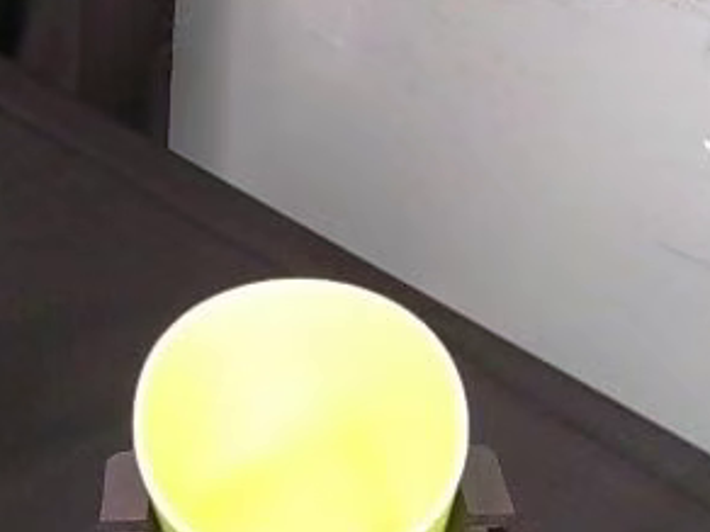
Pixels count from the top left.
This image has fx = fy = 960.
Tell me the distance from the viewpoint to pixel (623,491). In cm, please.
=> 46.1 cm.
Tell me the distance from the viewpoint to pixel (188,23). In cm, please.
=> 103.6 cm.
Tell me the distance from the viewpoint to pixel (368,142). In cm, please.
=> 91.6 cm.
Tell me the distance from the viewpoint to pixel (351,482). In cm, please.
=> 19.3 cm.
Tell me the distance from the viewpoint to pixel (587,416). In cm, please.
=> 50.0 cm.
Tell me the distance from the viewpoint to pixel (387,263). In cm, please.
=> 95.4 cm.
